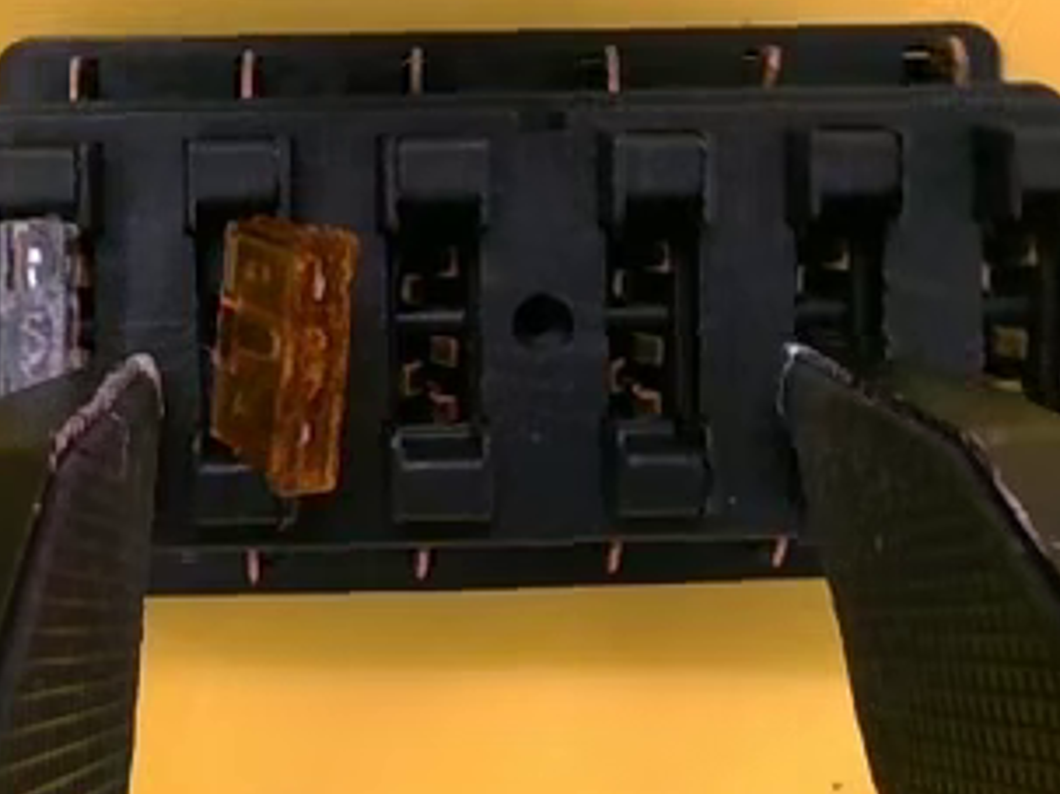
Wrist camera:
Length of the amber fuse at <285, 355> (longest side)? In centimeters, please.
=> 1.9 cm
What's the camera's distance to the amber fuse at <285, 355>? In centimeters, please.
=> 9.9 cm
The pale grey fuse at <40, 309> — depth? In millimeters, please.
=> 103 mm
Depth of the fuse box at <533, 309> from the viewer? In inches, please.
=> 4.1 in
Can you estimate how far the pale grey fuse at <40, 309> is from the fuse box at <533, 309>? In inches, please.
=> 1.5 in
